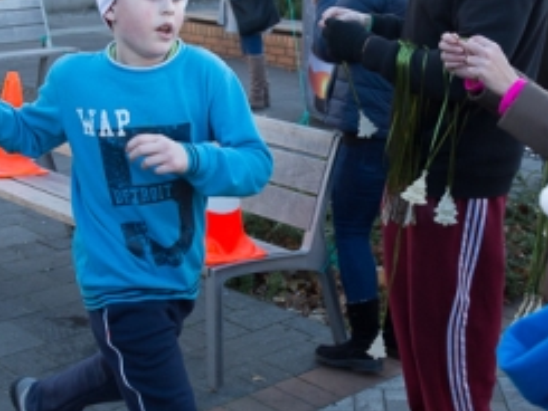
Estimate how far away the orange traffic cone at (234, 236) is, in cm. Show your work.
Endpoints: (232, 197), (232, 264)
Actual size ≈ 28.7 cm
Apparent size = 264 - 197 = 67 px
Focal length ≈ 1060 px
Distance = focal length × actual size / apparent size = 1060 × 28.7 / 67 = 454.1 cm
